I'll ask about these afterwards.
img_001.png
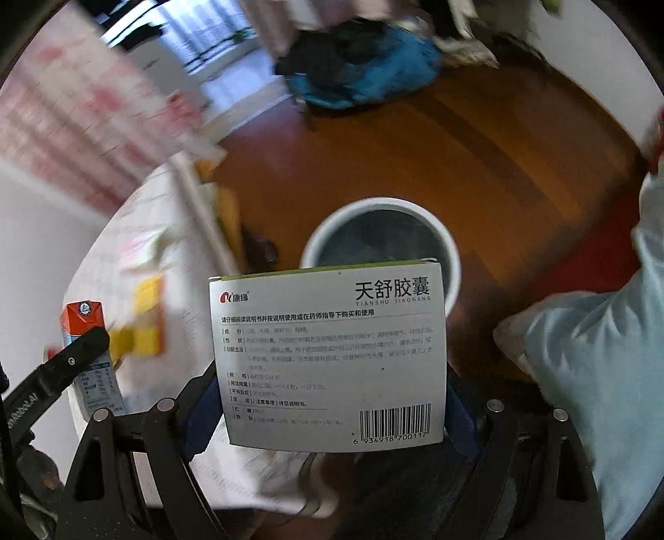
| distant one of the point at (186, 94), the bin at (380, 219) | point at (186, 94) |
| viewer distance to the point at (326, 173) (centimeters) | 80.8 |
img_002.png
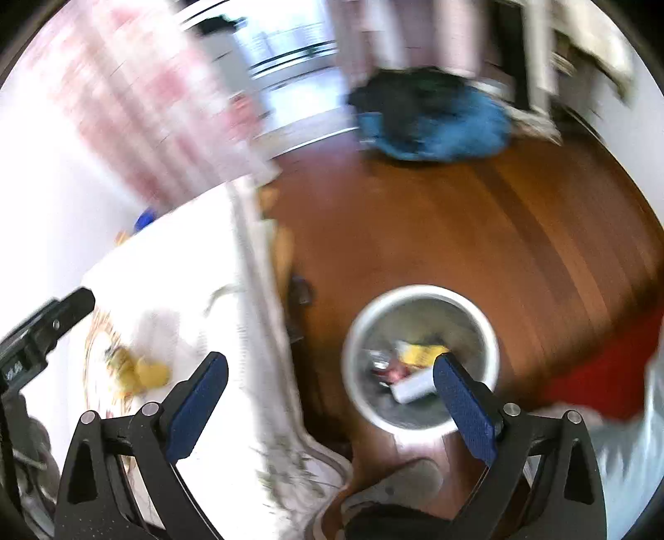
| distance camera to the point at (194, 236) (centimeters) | 37.7 |
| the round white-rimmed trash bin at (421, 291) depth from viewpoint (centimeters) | 42.0 |
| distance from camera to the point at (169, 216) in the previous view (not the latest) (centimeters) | 32.8 |
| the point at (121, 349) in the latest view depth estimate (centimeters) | 26.7 |
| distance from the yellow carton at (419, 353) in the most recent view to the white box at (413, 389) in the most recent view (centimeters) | 8.7 |
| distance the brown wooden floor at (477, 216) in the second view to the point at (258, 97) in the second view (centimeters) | 146.2 |
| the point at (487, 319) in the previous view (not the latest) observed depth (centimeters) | 56.3 |
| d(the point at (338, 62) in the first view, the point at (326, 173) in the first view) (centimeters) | 41.9 |
